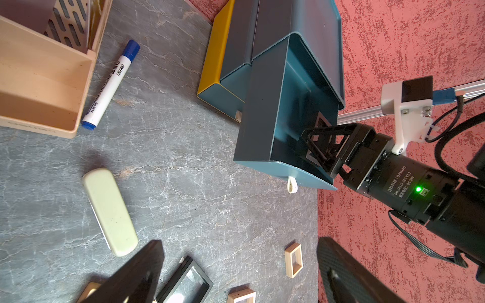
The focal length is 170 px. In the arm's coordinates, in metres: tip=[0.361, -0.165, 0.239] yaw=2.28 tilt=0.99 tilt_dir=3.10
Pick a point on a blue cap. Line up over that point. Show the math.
Blue cap: at (131, 50)
Going straight down, the gripper lands at: (129, 208)
Offset right in the image: about -0.024 m
Offset up in the image: about 0.224 m
Image right, in the arm's axes = (cos(yaw), sin(yaw)) = (cos(2.28), sin(2.28)) = (-0.651, 0.759)
Image up, in the arm's axes = (-sin(yaw), cos(yaw)) = (-0.759, -0.651)
Move = offset right * image right + offset up * image up = -0.024 * (-0.651, 0.759) + 0.224 * (-0.759, -0.651) = (-0.154, -0.164) m
New position = tip + move = (0.361, -0.165) + (-0.154, -0.164) = (0.207, -0.329) m
Length of the move = sqrt((-0.154)^2 + (-0.164)^2) = 0.225 m
Lined up before moving (within 0.02 m)? 0.225 >= 0.02, so no
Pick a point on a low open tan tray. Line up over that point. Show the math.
Low open tan tray: at (39, 79)
Going straight down, the gripper lands at: (129, 208)
Offset right in the image: about -0.108 m
Offset up in the image: about 0.145 m
Image right, in the arm's axes = (cos(yaw), sin(yaw)) = (cos(2.28), sin(2.28)) = (-0.651, 0.759)
Image up, in the arm's axes = (-sin(yaw), cos(yaw)) = (-0.759, -0.651)
Move = offset right * image right + offset up * image up = -0.108 * (-0.651, 0.759) + 0.145 * (-0.759, -0.651) = (-0.040, -0.176) m
New position = tip + move = (0.361, -0.165) + (-0.040, -0.176) = (0.321, -0.341) m
Length of the move = sqrt((-0.040)^2 + (-0.176)^2) = 0.180 m
Lined up before moving (within 0.02 m)? 0.180 >= 0.02, so no
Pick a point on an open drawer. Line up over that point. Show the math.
Open drawer: at (260, 126)
Going straight down, the gripper lands at: (129, 208)
Offset right in the image: about 0.077 m
Offset up in the image: about 0.093 m
Image right, in the arm's axes = (cos(yaw), sin(yaw)) = (cos(2.28), sin(2.28)) = (-0.651, 0.759)
Image up, in the arm's axes = (-sin(yaw), cos(yaw)) = (-0.759, -0.651)
Move = offset right * image right + offset up * image up = 0.077 * (-0.651, 0.759) + 0.093 * (-0.759, -0.651) = (-0.121, -0.002) m
New position = tip + move = (0.361, -0.165) + (-0.121, -0.002) = (0.240, -0.167) m
Length of the move = sqrt((-0.121)^2 + (-0.002)^2) = 0.121 m
Lined up before moving (within 0.02 m)? 0.121 >= 0.02, so no
